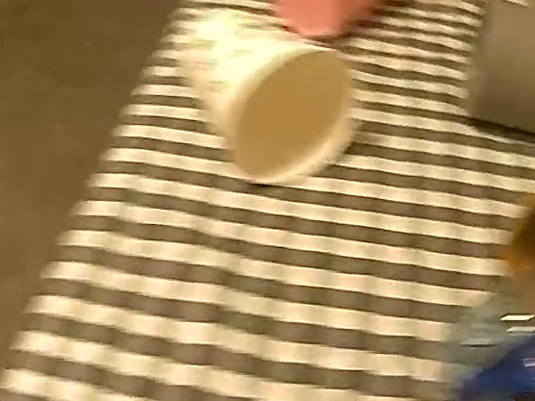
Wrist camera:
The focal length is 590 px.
Question: Please state where the white cup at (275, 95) is relative to the camera as three numbers (x, y, z) in centimeters, using axes x right, y down, z forward.
Answer: [1.3, -5.7, 25.4]

